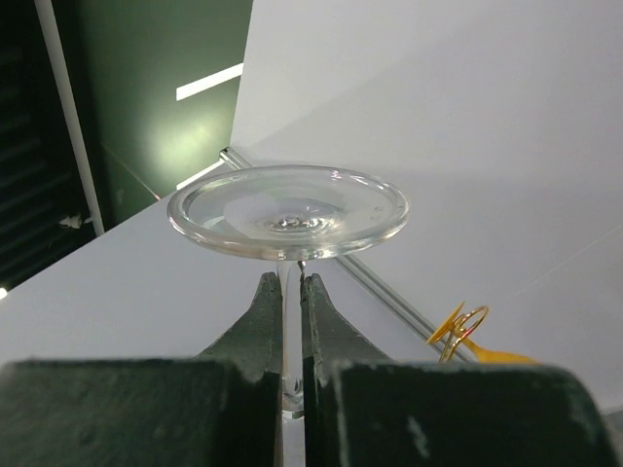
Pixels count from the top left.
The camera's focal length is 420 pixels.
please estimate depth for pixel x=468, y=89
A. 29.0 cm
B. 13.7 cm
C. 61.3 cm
C

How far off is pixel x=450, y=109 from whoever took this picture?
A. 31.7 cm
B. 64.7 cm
B

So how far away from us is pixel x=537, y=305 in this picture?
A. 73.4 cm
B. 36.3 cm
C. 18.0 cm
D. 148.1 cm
A

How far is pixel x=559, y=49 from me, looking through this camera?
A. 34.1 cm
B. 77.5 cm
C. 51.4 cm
C

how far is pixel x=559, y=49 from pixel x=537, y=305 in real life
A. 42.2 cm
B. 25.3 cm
A

